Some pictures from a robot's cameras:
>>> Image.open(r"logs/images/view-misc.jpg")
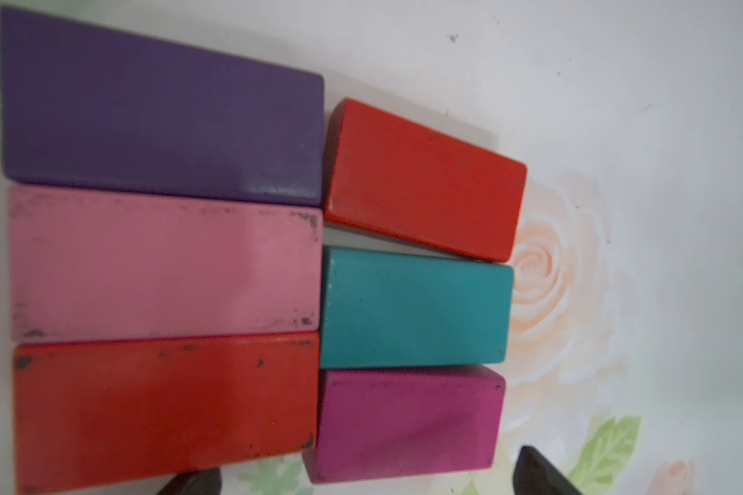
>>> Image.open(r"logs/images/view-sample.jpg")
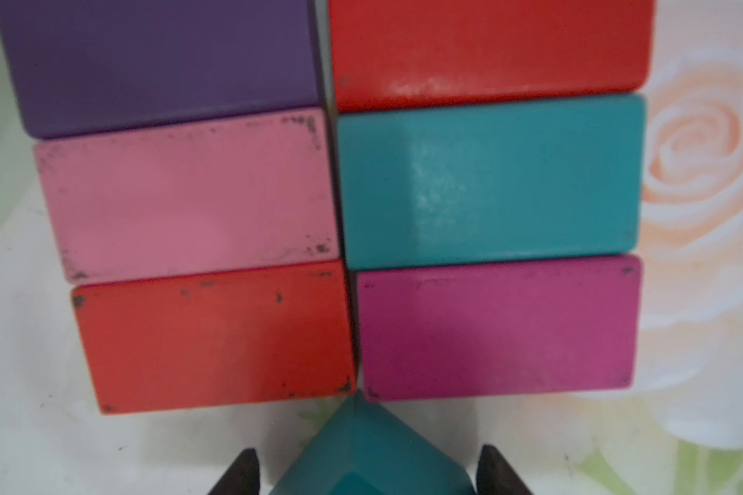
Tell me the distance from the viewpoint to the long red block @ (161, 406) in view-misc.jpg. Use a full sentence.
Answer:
The distance between the lens and the long red block @ (161, 406) in view-misc.jpg is 7.5 centimetres.
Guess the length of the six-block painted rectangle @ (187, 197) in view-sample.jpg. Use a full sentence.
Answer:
In real life, the six-block painted rectangle @ (187, 197) in view-sample.jpg is about 6.2 centimetres long.
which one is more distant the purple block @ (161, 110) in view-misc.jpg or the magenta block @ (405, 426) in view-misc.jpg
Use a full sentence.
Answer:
Comparing the magenta block @ (405, 426) in view-misc.jpg and the purple block @ (161, 110) in view-misc.jpg, the more distant object is the magenta block.
